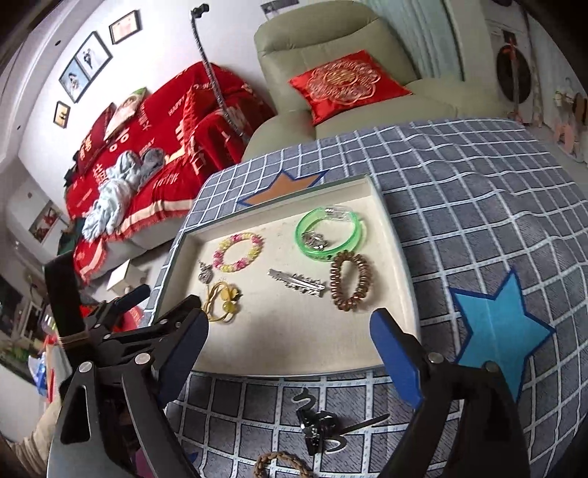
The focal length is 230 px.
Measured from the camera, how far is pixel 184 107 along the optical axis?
33.97 inches

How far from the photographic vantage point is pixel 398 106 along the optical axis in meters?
0.572

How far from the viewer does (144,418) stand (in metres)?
0.042

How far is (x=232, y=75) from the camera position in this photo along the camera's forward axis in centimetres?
113.8

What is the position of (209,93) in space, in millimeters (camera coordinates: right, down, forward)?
(-406, -817, 917)

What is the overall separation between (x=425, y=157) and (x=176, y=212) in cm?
110.6

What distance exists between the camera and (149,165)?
1250mm

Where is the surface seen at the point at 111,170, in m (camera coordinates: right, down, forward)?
(-1.401, -0.644, 1.311)

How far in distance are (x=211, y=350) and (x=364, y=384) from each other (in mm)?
164

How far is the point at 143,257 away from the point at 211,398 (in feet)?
6.003

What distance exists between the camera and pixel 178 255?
0.316 metres

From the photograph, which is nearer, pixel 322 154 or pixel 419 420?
pixel 419 420

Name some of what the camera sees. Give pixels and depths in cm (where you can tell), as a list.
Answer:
- braided brown band (281,465)
- checked tablecloth (478,228): 18.0 cm
- silver hair clip (296,282): 23.4 cm

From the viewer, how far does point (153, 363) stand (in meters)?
0.068

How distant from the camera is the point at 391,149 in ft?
1.025

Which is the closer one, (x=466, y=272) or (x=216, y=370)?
(x=466, y=272)

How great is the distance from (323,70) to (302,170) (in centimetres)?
74.8

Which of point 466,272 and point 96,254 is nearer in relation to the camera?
point 466,272
